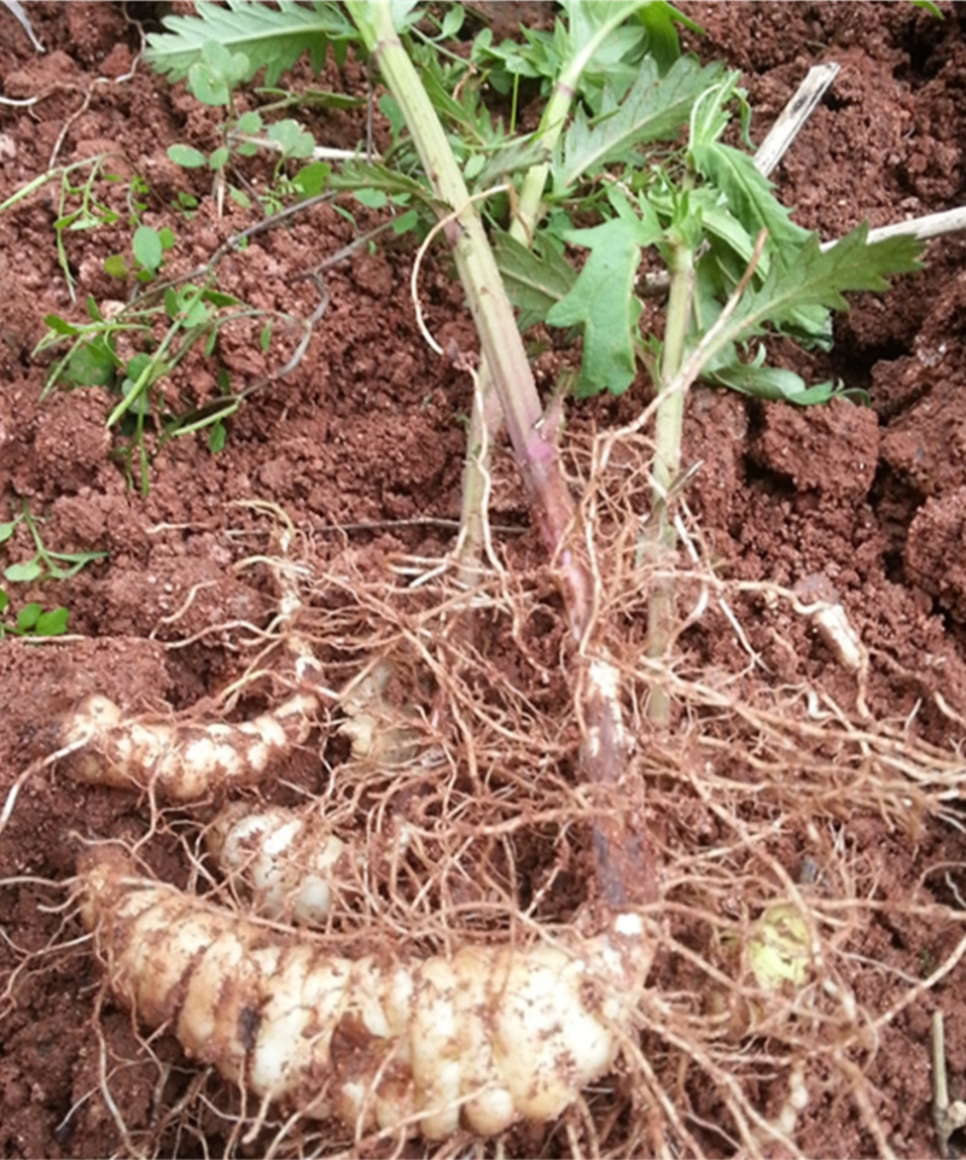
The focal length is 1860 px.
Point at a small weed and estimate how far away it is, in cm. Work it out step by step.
Position in the image: (150, 361)
Edge pixels: (109, 426), (213, 279)
Apparent size = √((213 - 109)² + (426 - 279)²) = 180 px
Actual size ≈ 5.1 cm
Depth = focal length · actual size / apparent size = 1860 · 5.1 / 180 = 52.7 cm
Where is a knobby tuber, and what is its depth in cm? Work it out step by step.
Position in the image: (368, 1008)
Edge pixels: (98, 955), (615, 1051)
Apparent size = √((615 - 98)² + (1051 - 955)²) = 526 px
Actual size ≈ 12.3 cm
Depth = focal length · actual size / apparent size = 1860 · 12.3 / 526 = 43.5 cm
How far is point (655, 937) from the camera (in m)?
0.442
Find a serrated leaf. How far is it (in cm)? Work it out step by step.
Position in the image: (816, 283)
Edge pixels: (705, 348), (915, 239)
Apparent size = √((915 - 705)² + (348 - 239)²) = 237 px
Actual size ≈ 6.4 cm
Depth = focal length · actual size / apparent size = 1860 · 6.4 / 237 = 50.2 cm
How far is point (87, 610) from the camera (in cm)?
50.4
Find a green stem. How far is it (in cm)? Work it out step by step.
Position in the image: (667, 468)
Edge pixels: (656, 726), (681, 248)
Apparent size = √((681 - 656)² + (726 - 248)²) = 479 px
Actual size ≈ 12.9 cm
Depth = focal length · actual size / apparent size = 1860 · 12.9 / 479 = 50.1 cm
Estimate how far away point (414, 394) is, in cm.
54.1
